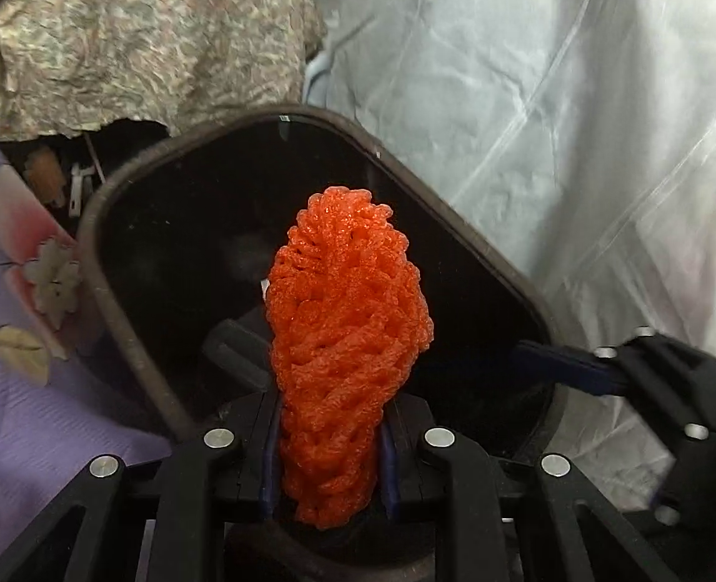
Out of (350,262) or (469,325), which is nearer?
(350,262)

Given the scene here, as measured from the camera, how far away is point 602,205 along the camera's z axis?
0.920 feet

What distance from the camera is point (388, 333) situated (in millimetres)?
98

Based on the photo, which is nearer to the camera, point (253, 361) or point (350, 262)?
point (350, 262)

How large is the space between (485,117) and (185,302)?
0.36m

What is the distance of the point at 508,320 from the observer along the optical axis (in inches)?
9.49

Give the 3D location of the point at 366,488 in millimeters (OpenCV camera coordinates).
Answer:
(3, 52, 92)

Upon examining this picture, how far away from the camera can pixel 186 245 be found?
30.2 cm

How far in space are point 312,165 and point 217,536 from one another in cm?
28.5

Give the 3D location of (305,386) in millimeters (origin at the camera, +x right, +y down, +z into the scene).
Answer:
(-13, 23, 90)

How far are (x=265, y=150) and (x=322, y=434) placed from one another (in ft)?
0.82

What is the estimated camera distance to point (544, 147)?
1.071 feet

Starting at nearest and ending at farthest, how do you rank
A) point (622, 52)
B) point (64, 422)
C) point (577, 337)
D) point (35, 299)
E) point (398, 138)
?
point (64, 422)
point (35, 299)
point (622, 52)
point (577, 337)
point (398, 138)

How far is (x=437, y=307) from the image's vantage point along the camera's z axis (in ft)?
0.96

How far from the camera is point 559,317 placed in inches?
14.15

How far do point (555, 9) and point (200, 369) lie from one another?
1.796 ft

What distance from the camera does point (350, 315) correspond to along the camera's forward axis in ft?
0.32

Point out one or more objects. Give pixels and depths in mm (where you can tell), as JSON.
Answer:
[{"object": "white sheet", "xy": [579, 69], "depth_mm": 259}, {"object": "dark trash bin", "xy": [142, 350], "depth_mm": 163}, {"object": "orange foam net", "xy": [345, 344]}]
